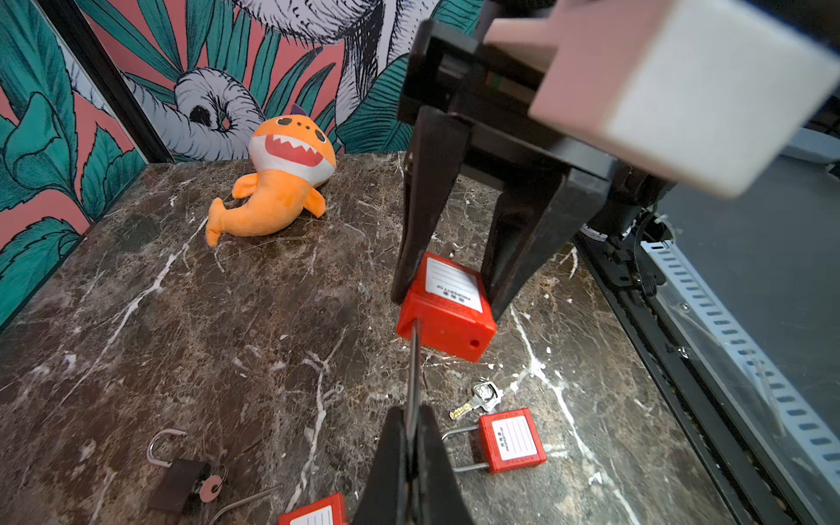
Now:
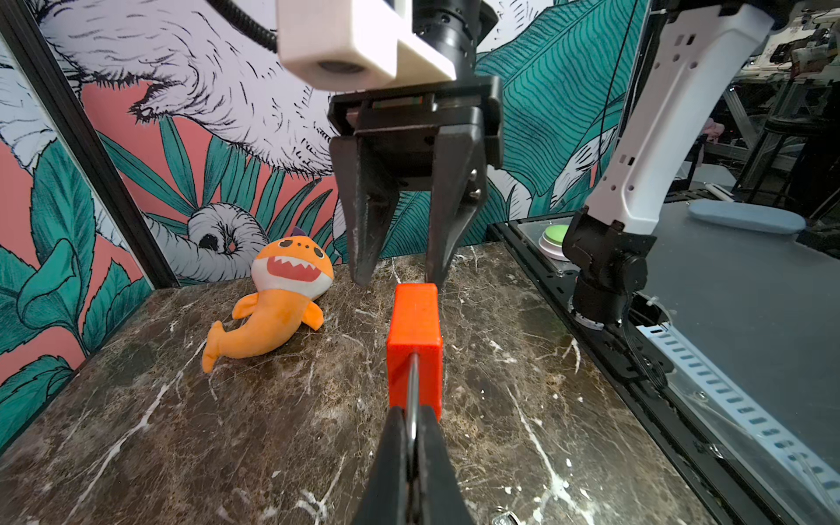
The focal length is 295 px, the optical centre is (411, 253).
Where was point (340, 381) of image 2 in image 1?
[342, 265]
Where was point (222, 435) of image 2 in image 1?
[231, 302]
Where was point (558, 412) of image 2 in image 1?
[547, 309]
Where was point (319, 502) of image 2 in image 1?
[323, 361]
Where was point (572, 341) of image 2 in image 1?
[572, 250]
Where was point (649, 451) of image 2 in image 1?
[623, 347]
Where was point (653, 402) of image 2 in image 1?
[637, 309]
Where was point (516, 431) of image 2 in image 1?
[505, 321]
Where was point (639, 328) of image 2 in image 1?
[642, 243]
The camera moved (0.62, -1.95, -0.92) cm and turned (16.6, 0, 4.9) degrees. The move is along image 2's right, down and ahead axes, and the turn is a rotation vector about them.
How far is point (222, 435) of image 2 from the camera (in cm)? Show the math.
Same point in image 1: (231, 302)
Lens distortion: small, but non-square pixels can throw off triangulation
Estimated depth ≈ 33.4 cm
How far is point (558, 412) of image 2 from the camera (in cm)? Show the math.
Same point in image 1: (547, 309)
Lens distortion: small, but non-square pixels can throw off triangulation
Estimated depth ≈ 32.7 cm
